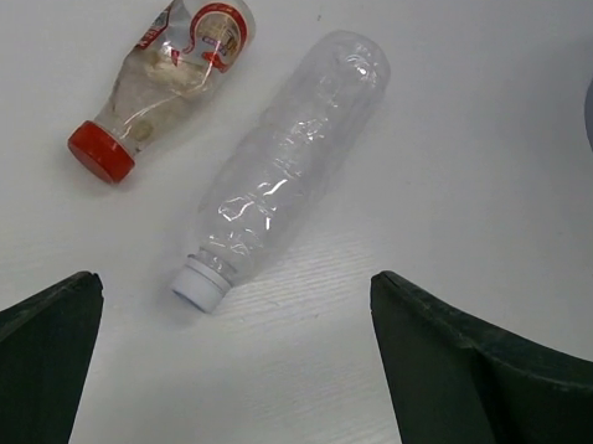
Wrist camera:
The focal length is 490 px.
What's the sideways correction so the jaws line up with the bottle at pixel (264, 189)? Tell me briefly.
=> Maybe 12 mm to the right.
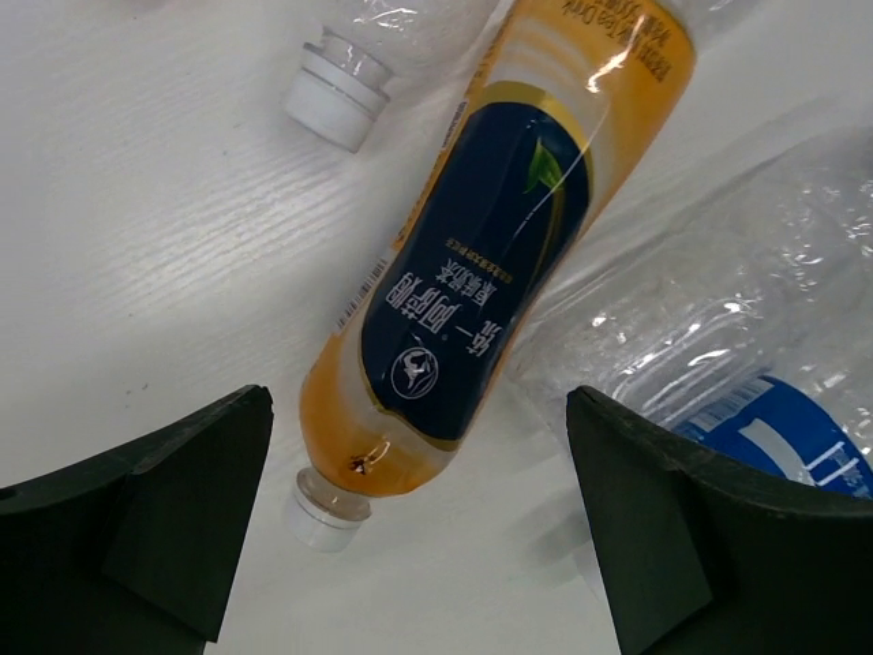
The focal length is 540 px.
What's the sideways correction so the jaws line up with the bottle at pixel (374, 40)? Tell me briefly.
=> Maybe 17 mm to the left.
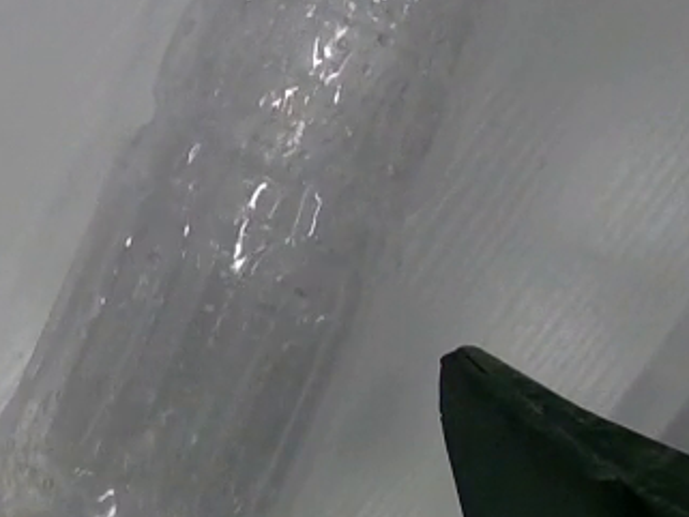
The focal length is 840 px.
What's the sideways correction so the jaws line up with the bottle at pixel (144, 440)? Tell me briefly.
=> Maybe 17 mm to the left.
